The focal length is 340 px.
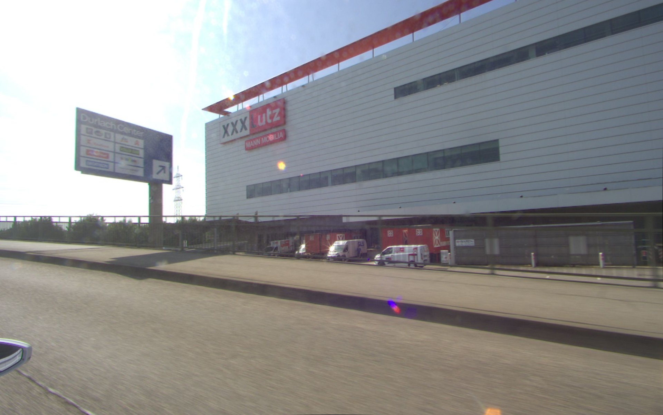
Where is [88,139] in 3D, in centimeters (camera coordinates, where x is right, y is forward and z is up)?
(-807, 1123, 237)

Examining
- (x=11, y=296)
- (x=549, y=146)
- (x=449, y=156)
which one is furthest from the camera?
(x=449, y=156)

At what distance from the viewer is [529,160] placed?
36.6 metres

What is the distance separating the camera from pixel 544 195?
3568 cm

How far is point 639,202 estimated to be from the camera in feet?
90.3

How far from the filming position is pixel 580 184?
33.8 metres

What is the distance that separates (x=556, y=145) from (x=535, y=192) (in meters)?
4.97

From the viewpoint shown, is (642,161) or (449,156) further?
(449,156)

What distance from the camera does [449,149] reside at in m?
41.8

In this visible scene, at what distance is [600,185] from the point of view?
3292 cm

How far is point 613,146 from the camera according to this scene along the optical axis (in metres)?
32.4

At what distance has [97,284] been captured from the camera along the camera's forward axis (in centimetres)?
722

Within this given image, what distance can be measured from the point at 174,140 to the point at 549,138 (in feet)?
120

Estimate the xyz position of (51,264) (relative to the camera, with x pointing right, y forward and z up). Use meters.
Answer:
(-8.42, 10.19, -1.46)

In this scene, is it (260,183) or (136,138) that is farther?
(260,183)

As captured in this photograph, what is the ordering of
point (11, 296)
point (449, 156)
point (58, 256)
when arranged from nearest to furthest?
point (11, 296) → point (58, 256) → point (449, 156)

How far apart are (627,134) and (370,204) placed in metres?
28.3

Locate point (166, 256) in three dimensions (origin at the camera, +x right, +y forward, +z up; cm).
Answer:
(-495, 1015, -123)

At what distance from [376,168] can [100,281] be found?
44.7m

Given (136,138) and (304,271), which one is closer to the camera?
(304,271)

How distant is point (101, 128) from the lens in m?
11.6

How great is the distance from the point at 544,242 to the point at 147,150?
27.0 m

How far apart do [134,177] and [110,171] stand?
848mm
